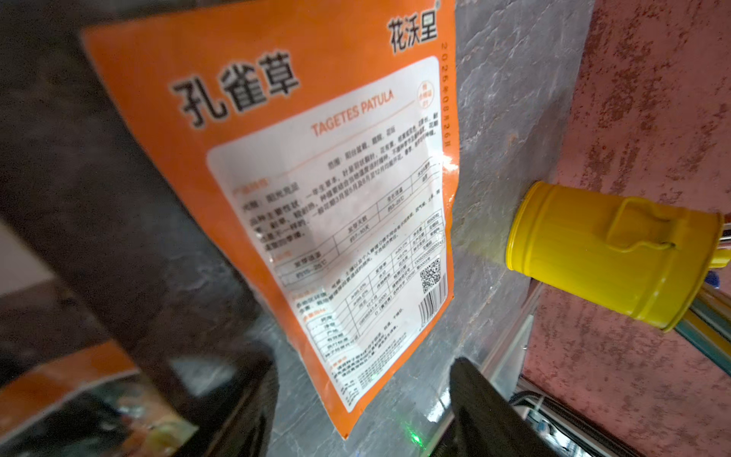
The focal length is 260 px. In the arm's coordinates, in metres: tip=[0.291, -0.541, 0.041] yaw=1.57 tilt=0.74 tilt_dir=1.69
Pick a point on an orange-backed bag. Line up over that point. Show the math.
Orange-backed bag: at (288, 105)
Where the gripper would land: (330, 339)
Error right in the image ~ -0.010 m
Error up in the image ~ 0.085 m
Image right, in the arm's axes = (cos(yaw), sin(yaw)) = (cos(1.57), sin(1.57)) = (0.001, 1.000)
Image up, in the arm's axes = (-sin(yaw), cos(yaw)) = (-1.000, 0.001)
Move = error right * image right + error up * image up = -0.010 * (0.001, 1.000) + 0.085 * (-1.000, 0.001) = (-0.085, -0.010) m
Goal = tip + move = (0.291, -0.541) + (-0.085, -0.010) = (0.206, -0.551) m
Length of the move = sqrt((-0.085)**2 + (-0.010)**2) = 0.086 m
Lined up before moving (within 0.02 m)? 0.086 >= 0.02, so no
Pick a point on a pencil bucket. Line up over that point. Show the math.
Pencil bucket: at (625, 251)
Where the gripper would land: (330, 339)
Error right in the image ~ 0.204 m
Error up in the image ~ -0.004 m
Image right, in the arm's axes = (cos(yaw), sin(yaw)) = (cos(1.57), sin(1.57)) = (0.001, 1.000)
Image up, in the arm's axes = (-sin(yaw), cos(yaw)) = (-1.000, 0.001)
Move = error right * image right + error up * image up = 0.204 * (0.001, 1.000) + (-0.004) * (-1.000, 0.001) = (0.004, 0.204) m
Goal = tip + move = (0.291, -0.541) + (0.004, 0.204) = (0.295, -0.337) m
Length of the move = sqrt(0.004**2 + 0.204**2) = 0.204 m
Lined up before moving (within 0.02 m)? 0.204 >= 0.02, so no
